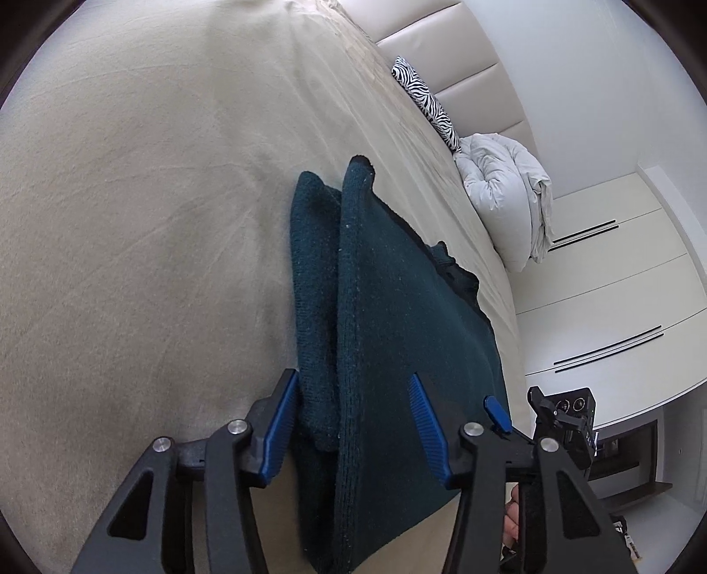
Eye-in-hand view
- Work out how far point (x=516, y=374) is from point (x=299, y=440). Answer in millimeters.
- 882 millimeters
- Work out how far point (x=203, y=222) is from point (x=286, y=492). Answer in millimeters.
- 124 millimeters
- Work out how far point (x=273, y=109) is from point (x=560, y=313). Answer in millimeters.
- 2234 millimeters
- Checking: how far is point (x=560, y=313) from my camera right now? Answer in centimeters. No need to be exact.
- 164 centimeters
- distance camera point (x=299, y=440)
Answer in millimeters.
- 109 millimeters
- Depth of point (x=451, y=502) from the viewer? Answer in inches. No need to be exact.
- 9 inches
